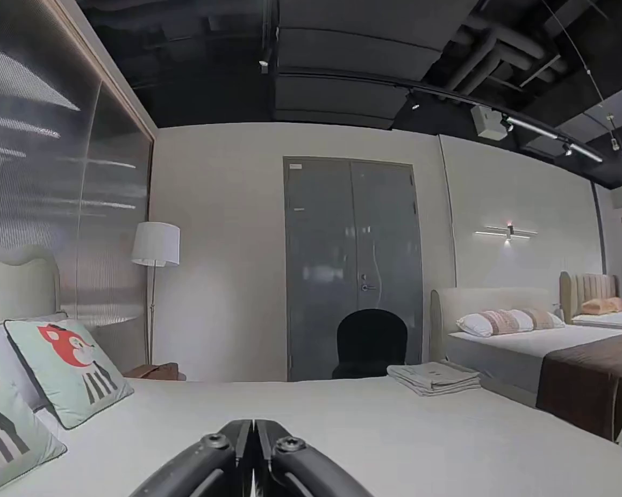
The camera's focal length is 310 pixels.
The camera is separated from pixel [391, 325] by 2.06m.
Between pixel [192, 255] and pixel [132, 158], the distance is 1.11m.
Pixel [140, 75] has a depth from the camera of 3.06m.
Relative to the camera, pixel [116, 224] sits at a depth of 2.11m.
Along the camera's viewing axis, pixel [192, 255] is 2.80m out.
Pixel [163, 149] is at a depth of 2.94m.
In the real scene, pixel [163, 149] and pixel [391, 325] are separated by 2.82m, point to point.
Pixel [132, 158] appears at a camera distance of 2.42m.
